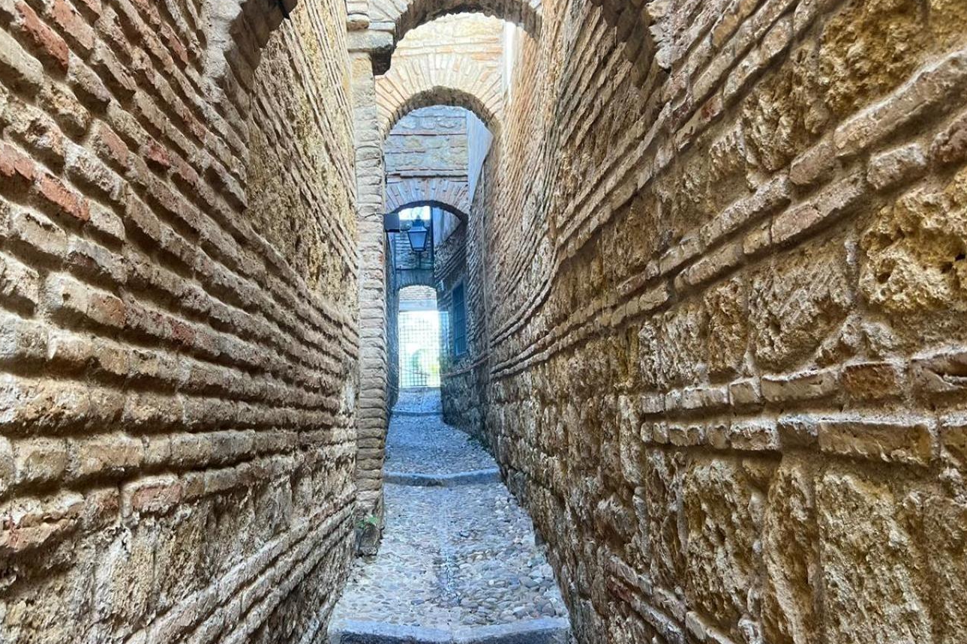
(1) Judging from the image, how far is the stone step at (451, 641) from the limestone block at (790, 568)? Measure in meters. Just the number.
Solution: 1.96
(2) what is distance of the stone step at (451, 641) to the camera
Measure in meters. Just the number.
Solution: 3.49
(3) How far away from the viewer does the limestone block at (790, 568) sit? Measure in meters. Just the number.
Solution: 1.83
